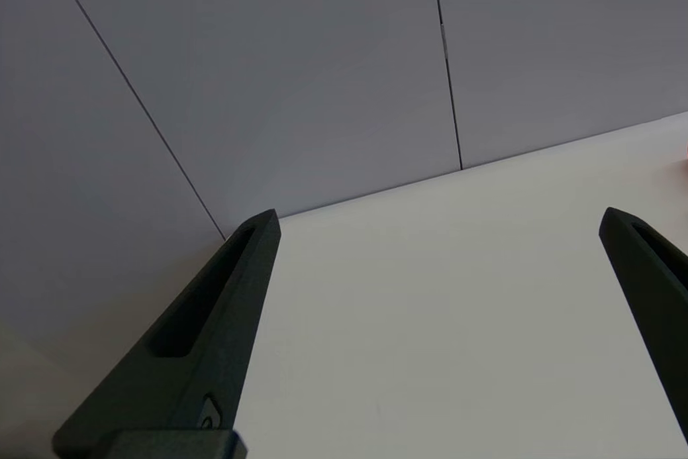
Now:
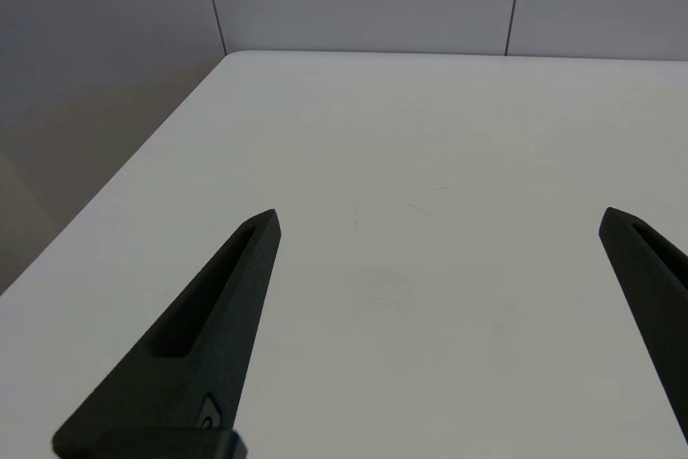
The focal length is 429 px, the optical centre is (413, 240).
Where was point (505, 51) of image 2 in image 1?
[460, 165]
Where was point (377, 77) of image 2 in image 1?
[358, 232]
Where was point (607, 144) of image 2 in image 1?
[566, 265]
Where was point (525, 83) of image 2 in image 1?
[485, 202]
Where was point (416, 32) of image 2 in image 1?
[379, 173]
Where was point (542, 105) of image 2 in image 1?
[504, 229]
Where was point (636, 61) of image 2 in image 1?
[576, 142]
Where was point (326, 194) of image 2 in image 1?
[350, 395]
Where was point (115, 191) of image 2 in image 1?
hidden
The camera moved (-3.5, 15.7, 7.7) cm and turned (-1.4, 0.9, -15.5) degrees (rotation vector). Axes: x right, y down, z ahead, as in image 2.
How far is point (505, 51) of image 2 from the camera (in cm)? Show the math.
Match in image 1: (460, 165)
Lens distortion: small
Corrected for the turn = (460, 165) rotated by (1.4, -0.9, 15.5) degrees = (473, 169)
Shift in y = 169 − 51 = 118 px
Pixels from centre = 169 − 240 = -71 px
Depth = (focal length × move down − pixels from centre × move ahead) ÷ shift = (429 × 15.7 − (-71) × 7.7) ÷ 118 = (6735.3 − (-546.7)) ÷ 118 = 7282 ÷ 118 = 61.7 cm
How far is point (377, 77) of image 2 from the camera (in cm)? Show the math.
Match in image 1: (358, 232)
Lens distortion: small
Corrected for the turn = (358, 232) rotated by (1.4, -0.9, 15.5) degrees = (357, 206)
Shift in y = 206 − 77 = 129 px
Pixels from centre = 206 − 240 = -34 px
Depth = (focal length × move down − pixels from centre × move ahead) ÷ shift = (429 × 15.7 − (-34) × 7.7) ÷ 129 = (6735.3 − (-261.8)) ÷ 129 = 6997.1 ÷ 129 = 54.2 cm
